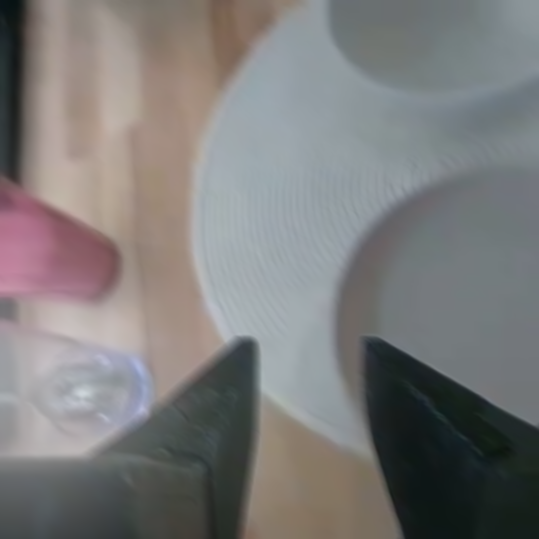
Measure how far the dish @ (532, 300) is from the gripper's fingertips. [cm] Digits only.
22.0
